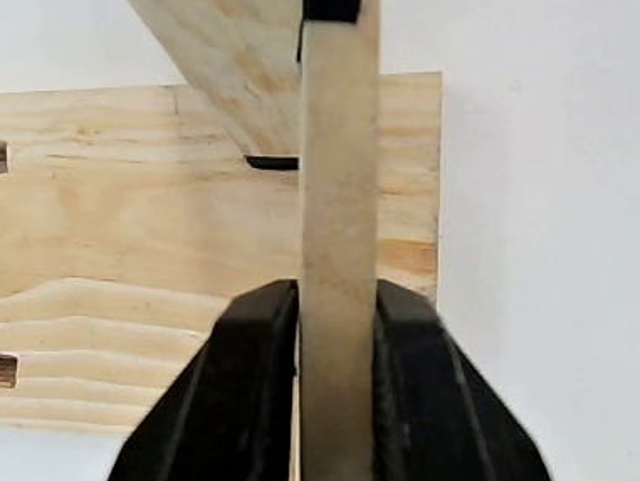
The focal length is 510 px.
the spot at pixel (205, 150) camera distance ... 0.167 m
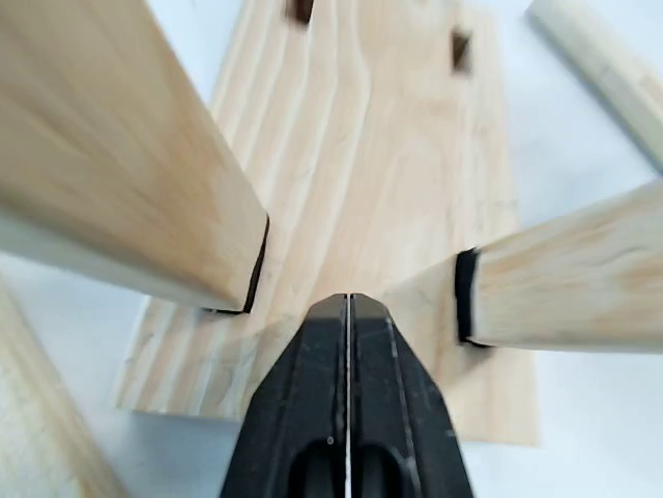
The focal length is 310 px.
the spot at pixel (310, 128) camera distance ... 0.139 m
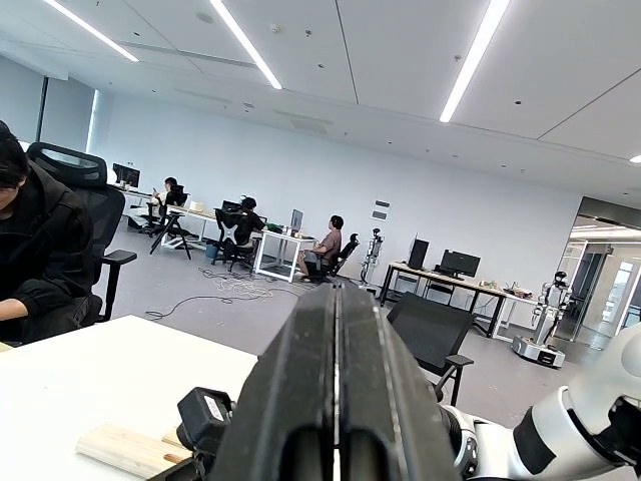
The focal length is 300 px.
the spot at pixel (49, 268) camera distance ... 0.957 m
